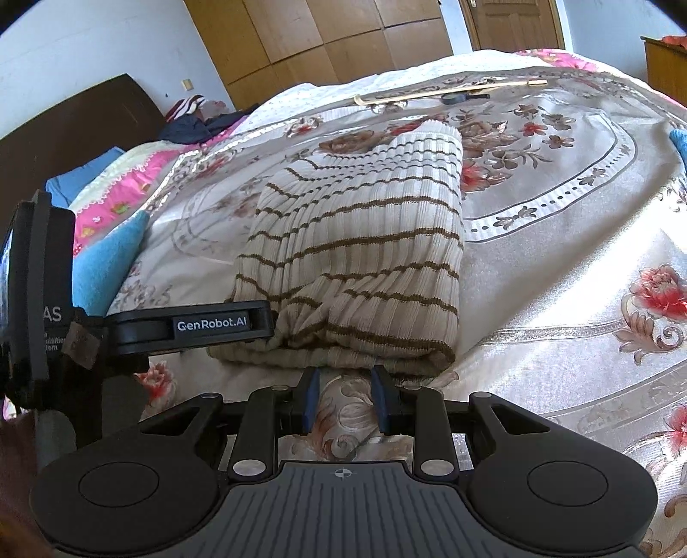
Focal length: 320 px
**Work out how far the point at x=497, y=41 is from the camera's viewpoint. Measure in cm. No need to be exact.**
185 centimeters

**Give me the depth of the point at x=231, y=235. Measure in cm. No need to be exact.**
38 centimeters

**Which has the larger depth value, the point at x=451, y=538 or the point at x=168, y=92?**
the point at x=168, y=92

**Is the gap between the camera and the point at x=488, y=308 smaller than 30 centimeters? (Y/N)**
Y

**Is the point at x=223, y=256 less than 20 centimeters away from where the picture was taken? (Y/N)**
N

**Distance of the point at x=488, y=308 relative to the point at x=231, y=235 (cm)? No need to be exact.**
31 centimeters

